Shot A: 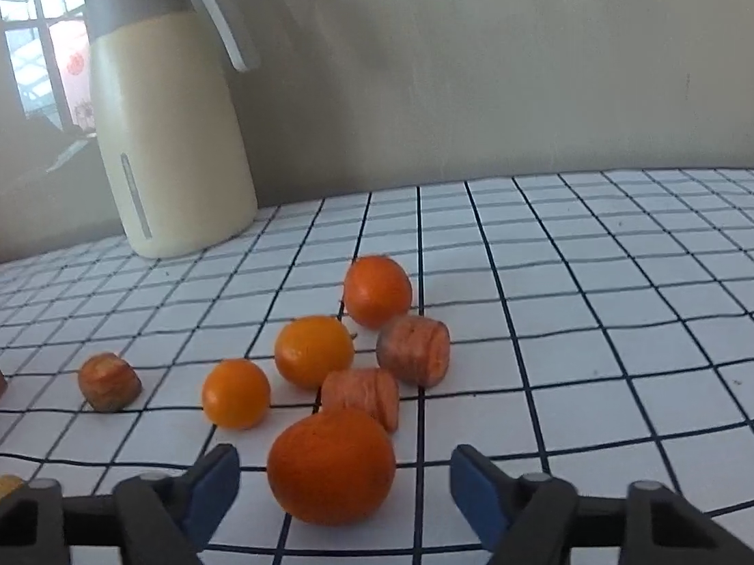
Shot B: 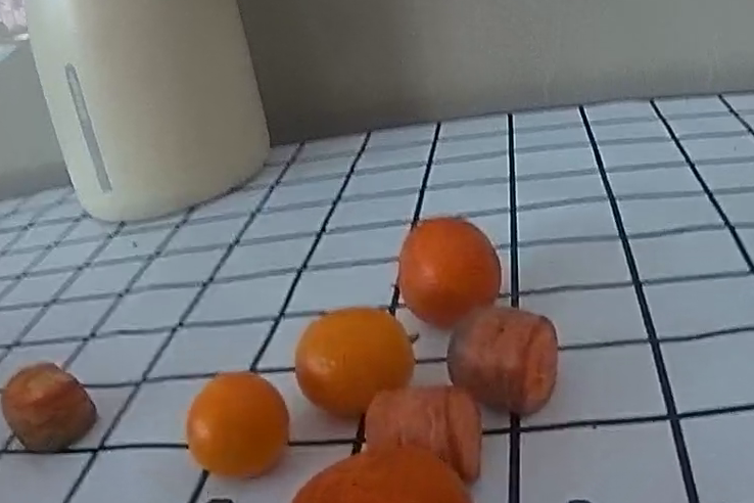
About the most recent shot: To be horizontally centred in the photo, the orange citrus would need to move right.
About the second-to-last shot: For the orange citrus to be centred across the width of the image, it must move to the right.
